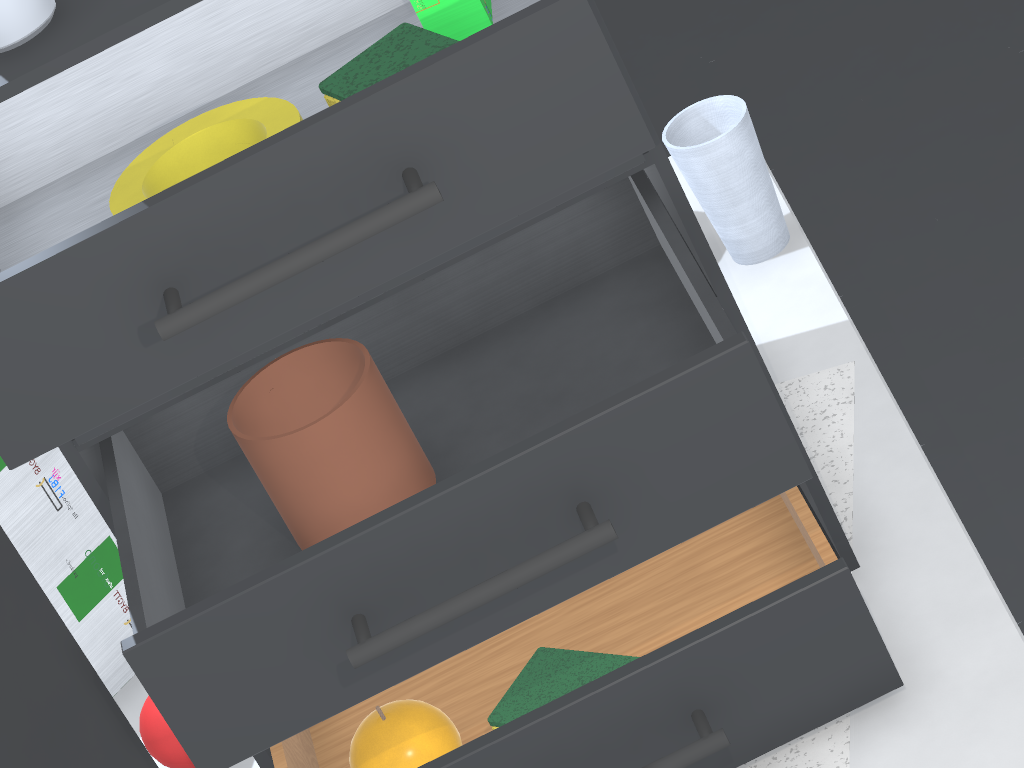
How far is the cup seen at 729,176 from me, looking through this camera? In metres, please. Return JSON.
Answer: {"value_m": 2.25}
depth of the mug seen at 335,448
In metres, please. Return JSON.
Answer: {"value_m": 1.75}
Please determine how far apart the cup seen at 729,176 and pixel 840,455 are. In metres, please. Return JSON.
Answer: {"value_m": 0.28}
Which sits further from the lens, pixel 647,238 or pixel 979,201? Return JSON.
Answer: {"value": "pixel 979,201"}
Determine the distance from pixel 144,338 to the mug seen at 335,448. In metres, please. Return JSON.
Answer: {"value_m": 0.22}
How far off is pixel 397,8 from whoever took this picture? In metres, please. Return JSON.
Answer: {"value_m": 1.82}
